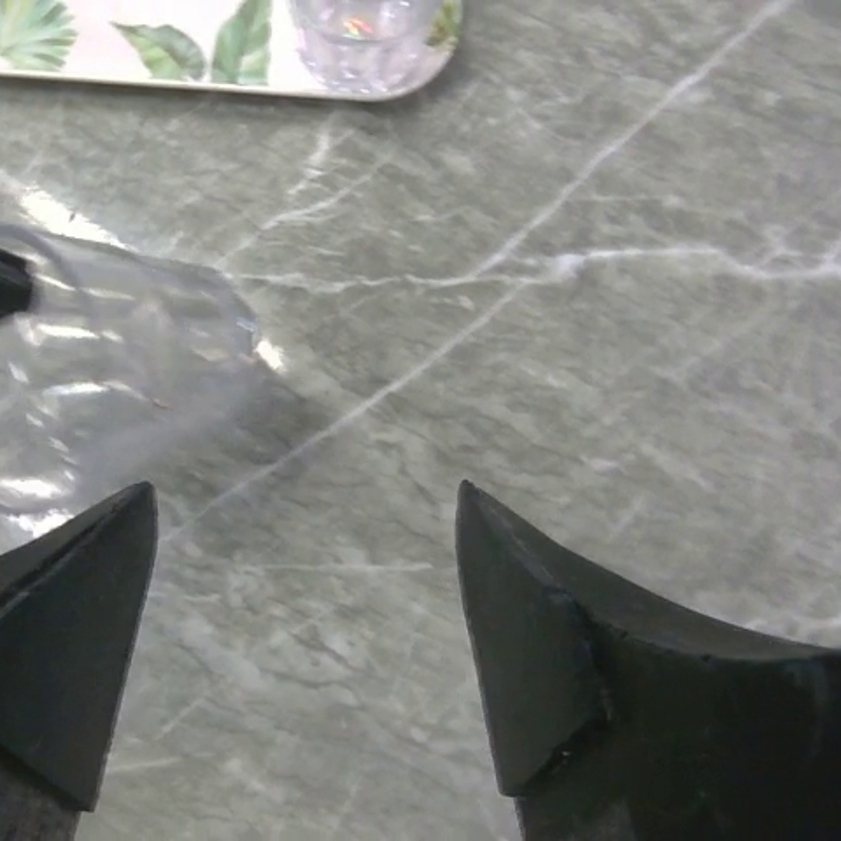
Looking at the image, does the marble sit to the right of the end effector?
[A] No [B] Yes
B
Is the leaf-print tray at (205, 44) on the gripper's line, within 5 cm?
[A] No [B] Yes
A
